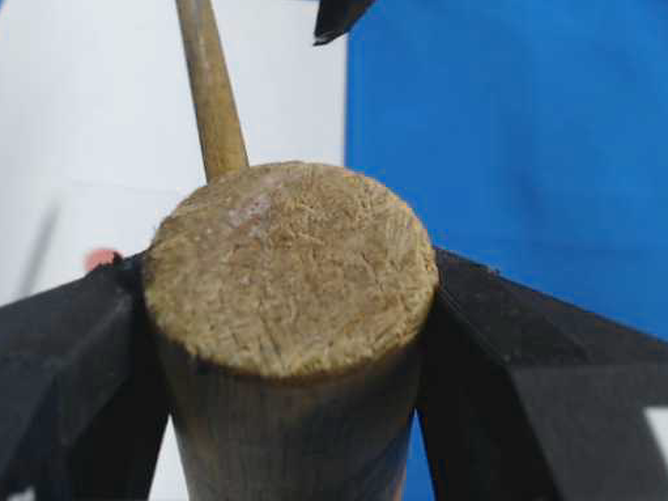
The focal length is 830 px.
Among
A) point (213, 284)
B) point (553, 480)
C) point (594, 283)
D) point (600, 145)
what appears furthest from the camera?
point (600, 145)

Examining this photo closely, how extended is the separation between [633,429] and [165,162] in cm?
38.3

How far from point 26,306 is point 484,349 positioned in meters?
0.062

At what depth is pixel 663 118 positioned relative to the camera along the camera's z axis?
1.671ft

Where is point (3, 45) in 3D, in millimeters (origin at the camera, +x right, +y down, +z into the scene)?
(-203, -126, 497)

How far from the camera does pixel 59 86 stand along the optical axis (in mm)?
475

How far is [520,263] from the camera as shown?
0.422 meters

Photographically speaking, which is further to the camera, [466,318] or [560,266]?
[560,266]

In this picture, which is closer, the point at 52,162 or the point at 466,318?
the point at 466,318

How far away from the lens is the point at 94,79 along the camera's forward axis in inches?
19.01

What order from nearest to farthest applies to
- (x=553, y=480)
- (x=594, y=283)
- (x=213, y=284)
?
(x=553, y=480) → (x=213, y=284) → (x=594, y=283)

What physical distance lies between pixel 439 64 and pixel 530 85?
0.187 ft

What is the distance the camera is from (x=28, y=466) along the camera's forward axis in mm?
88

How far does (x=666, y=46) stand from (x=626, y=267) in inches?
8.27

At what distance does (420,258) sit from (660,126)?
1.423 ft

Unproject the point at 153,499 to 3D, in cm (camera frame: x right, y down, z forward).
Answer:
(-6.9, 9.6, 32.0)

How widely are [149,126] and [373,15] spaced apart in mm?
184

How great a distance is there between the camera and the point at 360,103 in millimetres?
493

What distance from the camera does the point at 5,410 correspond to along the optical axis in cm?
8.9

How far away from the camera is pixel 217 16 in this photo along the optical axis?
1.752ft

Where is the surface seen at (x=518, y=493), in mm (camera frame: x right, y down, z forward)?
(20, 26, 92)

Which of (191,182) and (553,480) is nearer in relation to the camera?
(553,480)

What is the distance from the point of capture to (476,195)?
451mm
